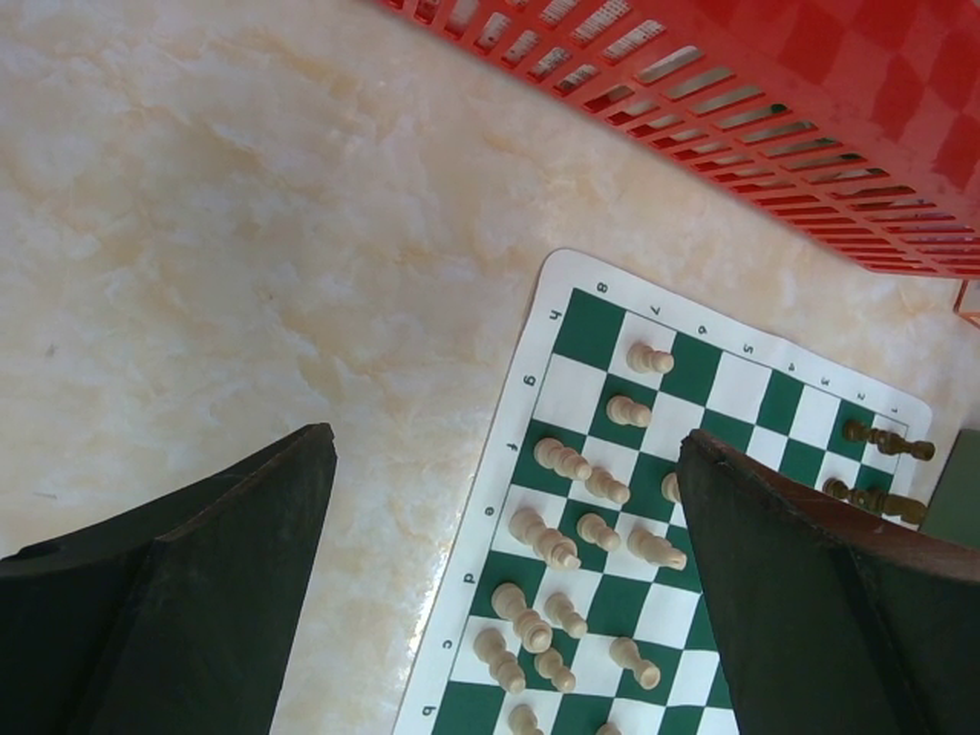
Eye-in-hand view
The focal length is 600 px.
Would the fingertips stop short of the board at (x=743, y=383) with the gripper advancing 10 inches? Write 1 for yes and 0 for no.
0
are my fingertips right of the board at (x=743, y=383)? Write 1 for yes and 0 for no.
0
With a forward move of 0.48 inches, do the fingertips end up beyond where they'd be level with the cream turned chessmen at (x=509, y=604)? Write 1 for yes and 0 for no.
0
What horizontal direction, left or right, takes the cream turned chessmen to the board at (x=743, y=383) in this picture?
right
